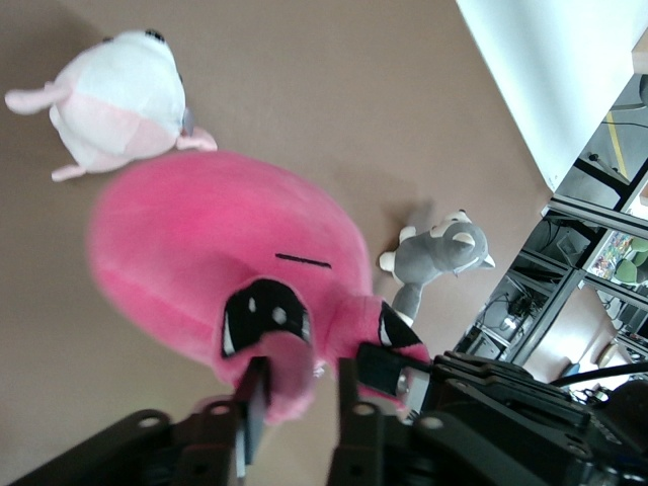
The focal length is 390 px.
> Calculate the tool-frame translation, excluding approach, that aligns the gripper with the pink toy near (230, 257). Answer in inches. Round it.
It's 2 inches left and 2 inches up.
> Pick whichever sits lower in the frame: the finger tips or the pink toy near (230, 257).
In the frame, the finger tips appear lower than the pink toy near (230, 257).
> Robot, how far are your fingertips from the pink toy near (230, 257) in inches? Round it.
The gap is 4 inches.
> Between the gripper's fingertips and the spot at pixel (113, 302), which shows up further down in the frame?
The gripper's fingertips are further down in the frame.
